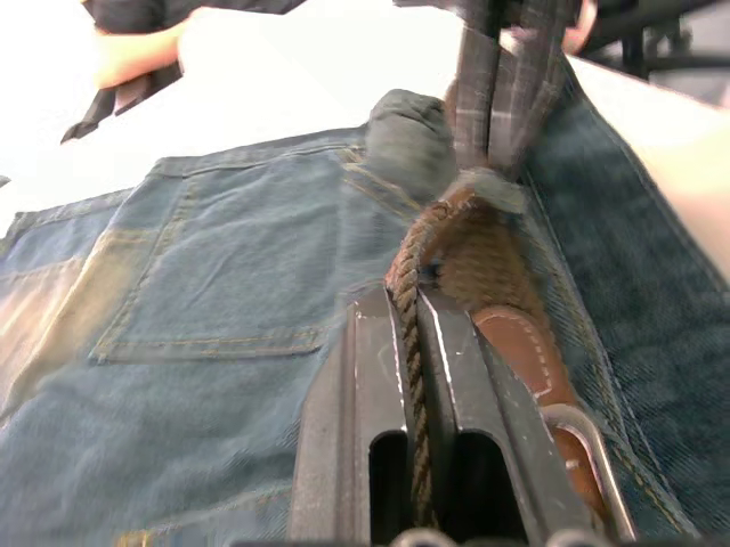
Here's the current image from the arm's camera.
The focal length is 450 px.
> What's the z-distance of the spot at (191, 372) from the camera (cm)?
About 20.8 cm.
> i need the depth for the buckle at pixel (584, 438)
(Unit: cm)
About 9.2 cm.
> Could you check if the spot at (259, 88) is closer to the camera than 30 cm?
No.
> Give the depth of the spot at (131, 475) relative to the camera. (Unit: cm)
About 18.1 cm.
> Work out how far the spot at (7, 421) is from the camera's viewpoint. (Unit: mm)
About 228 mm.
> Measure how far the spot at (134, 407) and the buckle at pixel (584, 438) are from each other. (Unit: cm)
About 19.2 cm.
